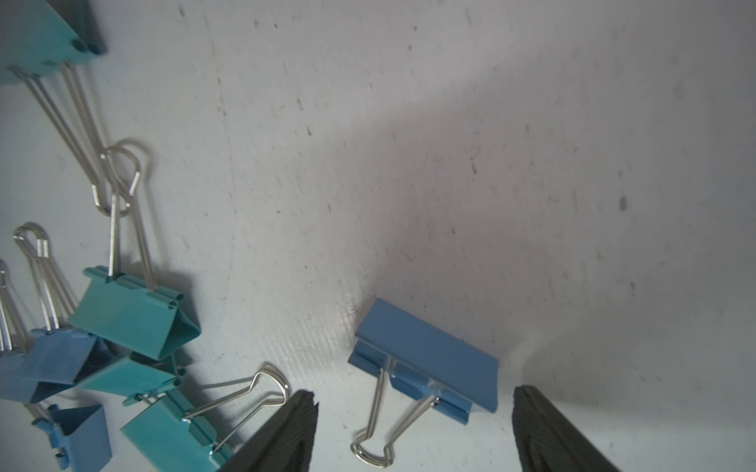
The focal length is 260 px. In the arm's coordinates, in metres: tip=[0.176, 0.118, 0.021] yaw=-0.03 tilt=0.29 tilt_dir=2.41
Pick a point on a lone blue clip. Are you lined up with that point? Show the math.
Lone blue clip: pixel (429, 347)
Going straight down, the gripper lands at: (404, 391)
Error right in the image: about 0.008 m
Error up in the image: about 0.018 m
Image right, in the arm's axes = (cos(yaw), sin(yaw)) = (cos(-0.03), sin(-0.03)) = (1.000, -0.030)
Image up, in the arm's axes = (-sin(yaw), cos(yaw)) = (0.030, 1.000)
Move = error right * image right + error up * image up = 0.008 * (1.000, -0.030) + 0.018 * (0.030, 1.000) = (0.009, 0.018) m
New position = tip + move = (0.176, 0.118) + (0.009, 0.018) = (0.185, 0.136) m
Length of the move = sqrt(0.009^2 + 0.018^2) = 0.02012 m
Lined up (within 0.02 m)? 0.02012 >= 0.02, so no
